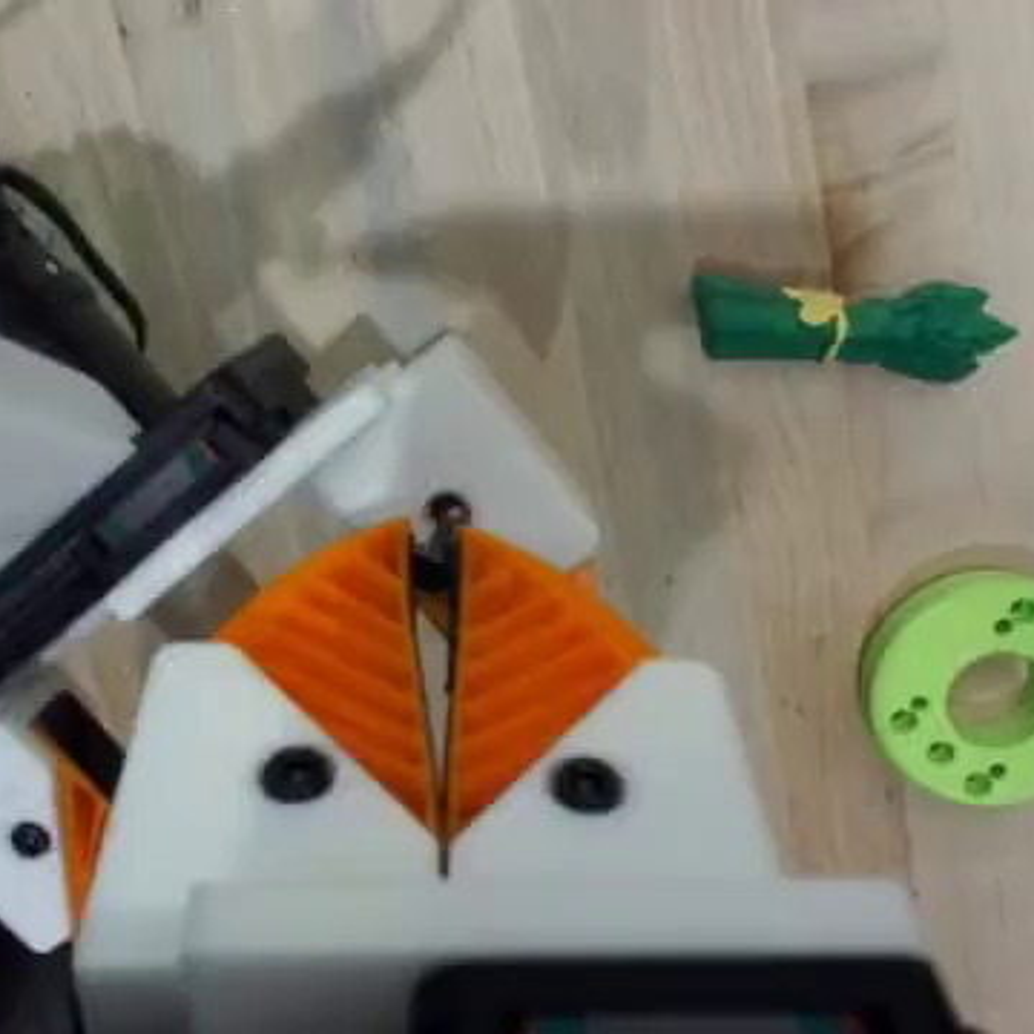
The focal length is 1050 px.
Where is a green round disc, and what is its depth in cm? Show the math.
Position in the image: (986, 633)
Edge pixels: (955, 576), (1029, 800)
Span in the image = sqrt((1029 - 955)^2 + (800 - 576)^2) = 236 px
Actual span: about 9.0 cm
Depth = focal length * actual span / span in the image = 1050 * 9.0 / 236 = 40.0 cm
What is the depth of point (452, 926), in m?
0.10
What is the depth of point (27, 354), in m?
0.19
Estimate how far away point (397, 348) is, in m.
0.39
